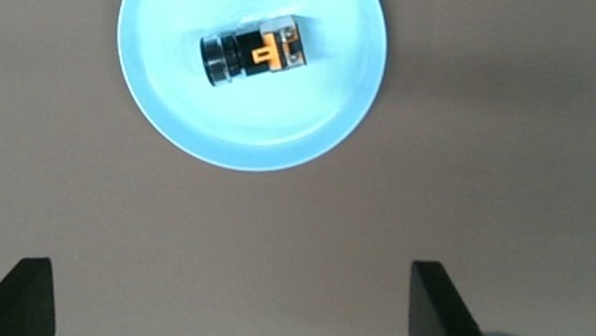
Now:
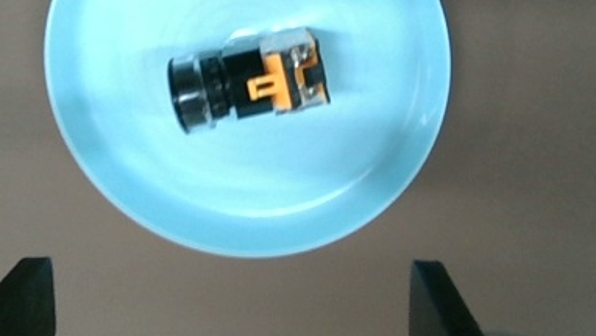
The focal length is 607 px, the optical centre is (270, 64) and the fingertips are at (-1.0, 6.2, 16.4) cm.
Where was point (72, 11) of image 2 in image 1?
[135, 8]
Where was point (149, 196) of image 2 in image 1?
[187, 130]
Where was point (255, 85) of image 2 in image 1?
[257, 53]
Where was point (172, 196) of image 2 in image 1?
[203, 130]
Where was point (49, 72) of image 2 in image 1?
[120, 49]
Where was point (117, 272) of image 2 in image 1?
[165, 185]
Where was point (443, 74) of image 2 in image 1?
[382, 45]
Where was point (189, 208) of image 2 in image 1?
[215, 139]
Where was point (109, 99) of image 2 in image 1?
[160, 65]
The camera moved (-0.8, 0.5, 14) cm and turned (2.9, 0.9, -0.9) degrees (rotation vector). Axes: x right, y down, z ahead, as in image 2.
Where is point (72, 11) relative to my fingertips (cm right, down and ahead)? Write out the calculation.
Same point in image 1: (135, 8)
Lens distortion: small
Corrected for the turn = (135, 8) rotated by (-2.9, -0.9, 0.9) degrees = (126, 37)
Disparity in x = 126 - 72 = 54 px
Pixels from centre = 126 - 270 = -144 px
Depth = (focal length · move right - pixels from centre · move ahead) / disparity = (607 · (-0.8) - (-144) · 14) / 54 = (-485.6 - (-2016)) / 54 = 1530.4 / 54 = 28.3 cm
Right of the camera = (x - centre x) · depth / focal length = (72 - 270) · 28.3 / 607 = -9.2 cm
Down from the camera = (y - centre y) · depth / focal length = (11 - 64) · 28.3 / 607 = -2.5 cm
Offset = (right, down, depth) - fingertips = (-9.2, -2.5, 28.3) - (-1.0, 6.2, 16.4) = (-8.2, -8.7, 11.9) cm
Is that point where the fingertips would close? no
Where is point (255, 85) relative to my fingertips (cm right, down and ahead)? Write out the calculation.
Same point in image 1: (257, 53)
Lens distortion: small
Corrected for the turn = (257, 53) rotated by (-2.9, -0.9, 0.9) degrees = (247, 83)
Disparity in x = 247 - 255 = -8 px, too small to triangulate
Estimated depth ≈ 25.5 cm
Right of the camera = (x - centre x) · depth / focal length = (255 - 270) · 25.5 / 607 = -0.6 cm
Down from the camera = (y - centre y) · depth / focal length = (85 - 64) · 25.5 / 607 = 0.9 cm
Offset = (right, down, depth) - fingertips = (-0.6, 0.9, 25.5) - (-1.0, 6.2, 16.4) = (0.4, -5.3, 9.1) cm
Is that point where the fingertips would close? no
